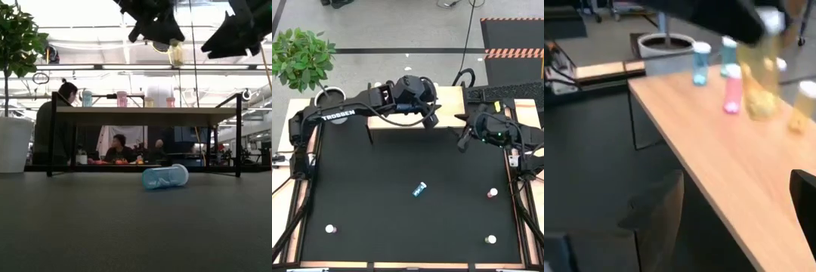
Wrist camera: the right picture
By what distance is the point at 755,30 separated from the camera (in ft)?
0.381

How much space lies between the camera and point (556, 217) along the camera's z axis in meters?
0.382

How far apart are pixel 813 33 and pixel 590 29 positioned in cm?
359.9

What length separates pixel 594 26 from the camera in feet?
12.210

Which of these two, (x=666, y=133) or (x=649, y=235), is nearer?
(x=649, y=235)

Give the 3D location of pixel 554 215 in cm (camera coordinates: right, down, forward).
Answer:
(-18.3, 11.8, 38.4)

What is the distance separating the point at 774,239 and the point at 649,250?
6.39 inches

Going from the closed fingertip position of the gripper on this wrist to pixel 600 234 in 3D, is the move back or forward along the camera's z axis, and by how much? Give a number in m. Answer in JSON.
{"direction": "back", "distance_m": 0.061}

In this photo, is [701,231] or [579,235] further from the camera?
[701,231]

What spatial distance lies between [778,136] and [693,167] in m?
0.122

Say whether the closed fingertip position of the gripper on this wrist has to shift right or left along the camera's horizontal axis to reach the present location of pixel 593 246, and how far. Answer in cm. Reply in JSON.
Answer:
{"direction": "left", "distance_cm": 4.0}

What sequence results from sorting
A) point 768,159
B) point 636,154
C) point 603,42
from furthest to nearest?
1. point 603,42
2. point 636,154
3. point 768,159

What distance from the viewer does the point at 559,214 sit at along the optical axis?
386mm

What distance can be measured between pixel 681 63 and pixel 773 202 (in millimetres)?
401

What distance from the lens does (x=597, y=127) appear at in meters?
0.550

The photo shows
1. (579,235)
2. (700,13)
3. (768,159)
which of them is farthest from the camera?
(768,159)

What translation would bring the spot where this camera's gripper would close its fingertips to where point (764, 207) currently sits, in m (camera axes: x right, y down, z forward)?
(0.053, 0.047, 0.110)

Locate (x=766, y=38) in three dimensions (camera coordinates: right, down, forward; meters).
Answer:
(0.046, -0.052, 0.123)

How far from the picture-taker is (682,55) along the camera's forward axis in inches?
21.33

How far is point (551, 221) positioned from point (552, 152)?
152mm

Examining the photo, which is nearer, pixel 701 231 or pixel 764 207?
pixel 764 207

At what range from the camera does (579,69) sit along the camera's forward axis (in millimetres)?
750

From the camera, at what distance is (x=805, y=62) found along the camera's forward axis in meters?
2.979

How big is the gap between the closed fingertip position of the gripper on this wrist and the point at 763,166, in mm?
166

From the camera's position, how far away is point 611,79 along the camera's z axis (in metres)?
0.689

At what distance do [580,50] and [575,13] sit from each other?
29.01 inches

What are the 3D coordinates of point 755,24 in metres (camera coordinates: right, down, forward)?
(0.037, -0.054, 0.114)
